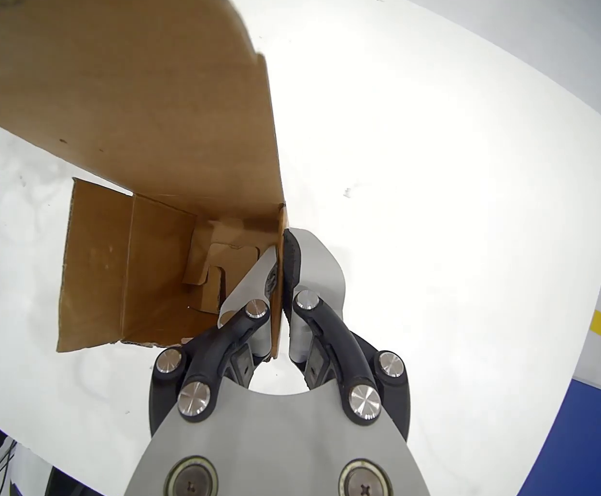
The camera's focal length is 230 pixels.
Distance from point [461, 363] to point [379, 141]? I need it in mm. They're about 227 mm apart.
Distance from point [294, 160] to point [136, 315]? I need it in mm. They're about 175 mm apart.
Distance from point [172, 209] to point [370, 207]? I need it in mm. They're about 167 mm apart.
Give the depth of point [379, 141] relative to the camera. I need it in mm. Somewhere near 222 mm.
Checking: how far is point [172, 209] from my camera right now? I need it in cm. Approximately 15.5 cm.
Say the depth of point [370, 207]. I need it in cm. Maybe 21.8 cm.
